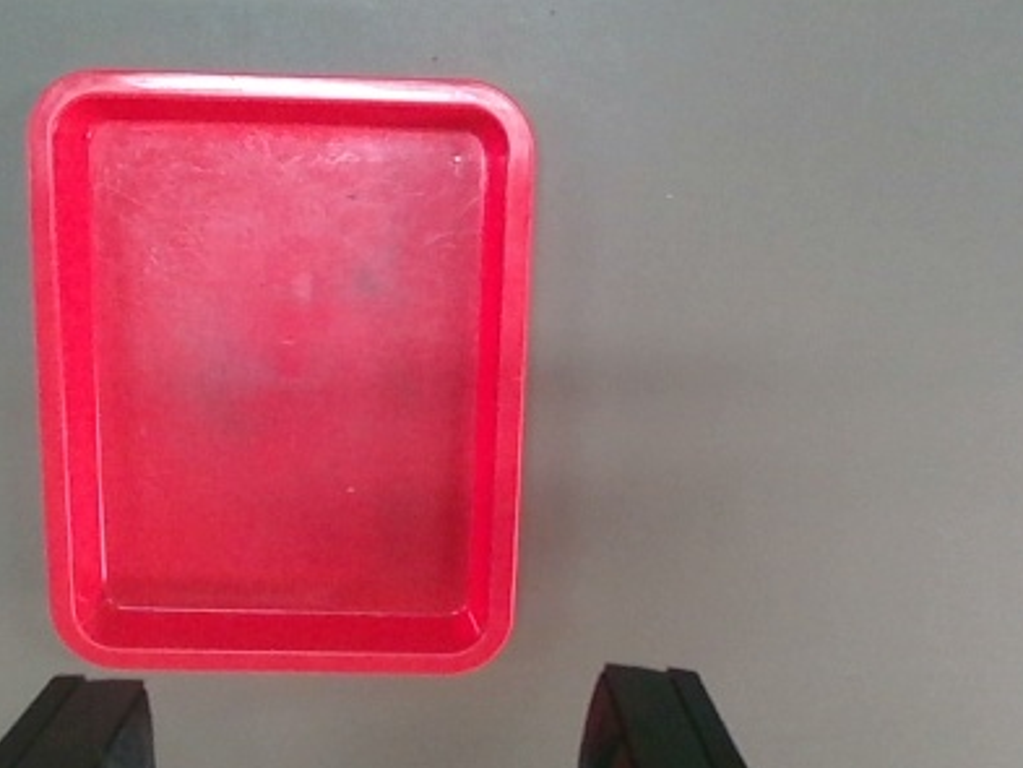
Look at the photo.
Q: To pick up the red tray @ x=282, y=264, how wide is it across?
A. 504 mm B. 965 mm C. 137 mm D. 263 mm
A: D.
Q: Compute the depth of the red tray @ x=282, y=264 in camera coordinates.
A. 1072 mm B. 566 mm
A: B.
